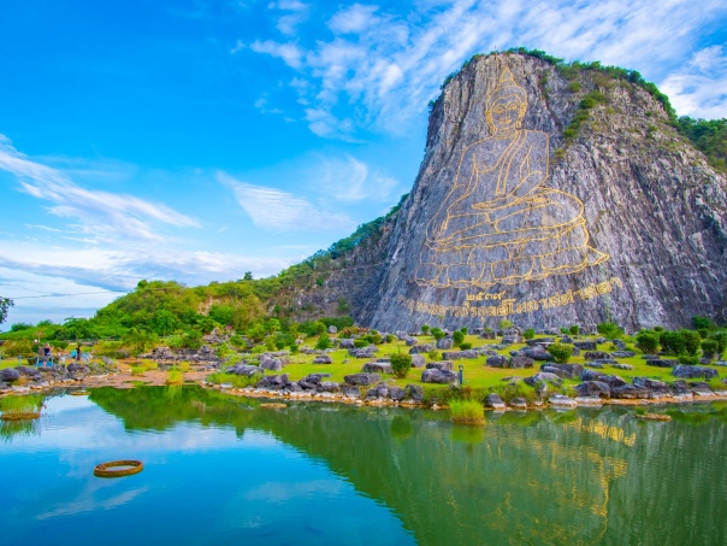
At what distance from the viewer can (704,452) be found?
13.3m

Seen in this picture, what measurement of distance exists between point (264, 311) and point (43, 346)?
30936 mm

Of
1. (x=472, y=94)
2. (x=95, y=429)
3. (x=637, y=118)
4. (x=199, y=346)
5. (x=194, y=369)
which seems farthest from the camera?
(x=472, y=94)

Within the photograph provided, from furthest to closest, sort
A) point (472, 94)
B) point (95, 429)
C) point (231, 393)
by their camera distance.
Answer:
point (472, 94)
point (231, 393)
point (95, 429)

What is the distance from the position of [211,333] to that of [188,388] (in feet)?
97.7

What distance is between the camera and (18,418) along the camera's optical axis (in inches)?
681

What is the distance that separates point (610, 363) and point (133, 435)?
1921 cm

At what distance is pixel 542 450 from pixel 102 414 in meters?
15.4

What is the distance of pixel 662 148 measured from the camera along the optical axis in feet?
160

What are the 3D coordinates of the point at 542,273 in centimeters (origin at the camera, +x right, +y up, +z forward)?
(1487, 0, 4258)

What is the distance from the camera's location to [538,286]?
41867mm

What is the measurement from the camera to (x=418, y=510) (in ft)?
32.2

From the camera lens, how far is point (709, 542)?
822 cm

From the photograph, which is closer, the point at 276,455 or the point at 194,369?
the point at 276,455

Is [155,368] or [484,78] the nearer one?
[155,368]

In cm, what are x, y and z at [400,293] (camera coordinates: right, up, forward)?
(372, -207, 5179)

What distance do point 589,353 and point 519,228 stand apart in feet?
77.0

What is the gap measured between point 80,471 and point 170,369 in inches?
900

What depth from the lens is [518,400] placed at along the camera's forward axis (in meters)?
18.7

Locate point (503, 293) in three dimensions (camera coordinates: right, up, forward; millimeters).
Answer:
(11799, -1724, 43067)

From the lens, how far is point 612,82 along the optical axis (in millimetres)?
57489

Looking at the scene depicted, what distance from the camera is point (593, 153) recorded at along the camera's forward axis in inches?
1924

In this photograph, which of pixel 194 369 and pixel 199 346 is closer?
pixel 194 369
